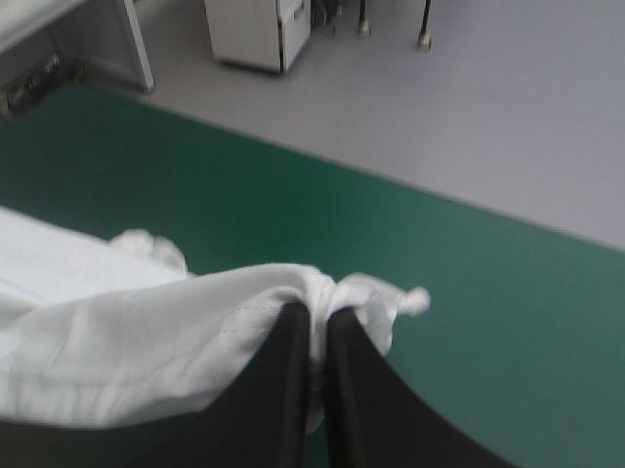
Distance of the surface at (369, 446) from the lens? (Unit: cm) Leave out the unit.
6
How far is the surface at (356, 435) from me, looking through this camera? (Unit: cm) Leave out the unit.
7
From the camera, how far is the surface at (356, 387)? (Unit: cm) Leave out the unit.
8
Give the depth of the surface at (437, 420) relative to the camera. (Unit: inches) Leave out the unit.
3
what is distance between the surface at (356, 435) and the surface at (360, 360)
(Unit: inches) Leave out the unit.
1
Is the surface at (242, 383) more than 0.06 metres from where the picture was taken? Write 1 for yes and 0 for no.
1
